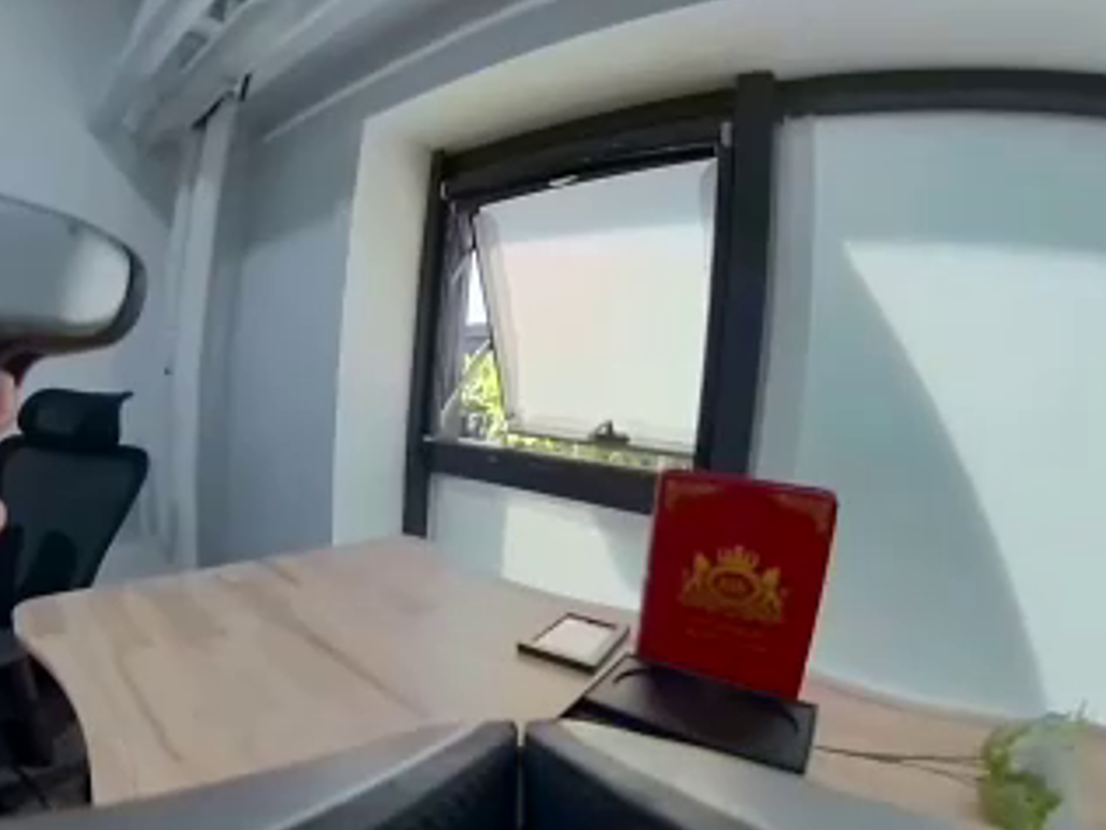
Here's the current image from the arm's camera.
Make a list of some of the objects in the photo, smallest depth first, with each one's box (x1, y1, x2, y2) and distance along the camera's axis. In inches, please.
- black display stand: [567, 655, 816, 774]; 14.9 in
- red box: [637, 473, 836, 700]; 18.4 in
- small picture frame: [518, 613, 626, 672]; 27.0 in

